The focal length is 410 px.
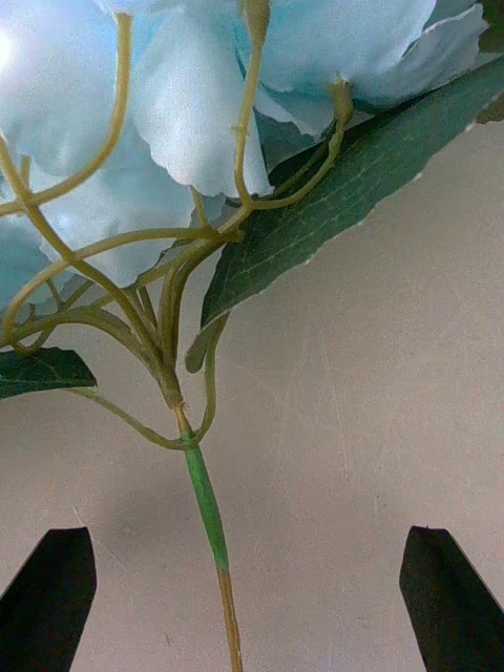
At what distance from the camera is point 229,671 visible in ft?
0.372

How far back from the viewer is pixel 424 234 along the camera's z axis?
0.128m

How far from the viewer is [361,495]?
120 millimetres

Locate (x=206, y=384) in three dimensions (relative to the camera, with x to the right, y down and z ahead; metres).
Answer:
(-0.013, 0.014, 0.122)

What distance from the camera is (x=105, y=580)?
0.381 feet

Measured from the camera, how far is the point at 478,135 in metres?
0.132

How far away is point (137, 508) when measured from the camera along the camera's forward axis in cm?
11.8

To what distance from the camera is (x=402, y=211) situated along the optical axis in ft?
0.423

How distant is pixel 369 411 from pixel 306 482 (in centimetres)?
2.8

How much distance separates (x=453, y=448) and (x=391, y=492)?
2.3cm

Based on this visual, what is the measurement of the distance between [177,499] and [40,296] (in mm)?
74

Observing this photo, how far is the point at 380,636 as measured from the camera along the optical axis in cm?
11.5

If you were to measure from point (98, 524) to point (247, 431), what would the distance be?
0.050 m

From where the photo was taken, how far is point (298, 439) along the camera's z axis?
4.76 inches

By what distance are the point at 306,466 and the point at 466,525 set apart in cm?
5.0

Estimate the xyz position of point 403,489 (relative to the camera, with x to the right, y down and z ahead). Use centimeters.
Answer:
(4.5, 4.5, 12.0)

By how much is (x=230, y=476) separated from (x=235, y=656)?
0.162 feet

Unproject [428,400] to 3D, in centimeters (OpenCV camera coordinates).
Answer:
(5.4, 1.9, 12.3)
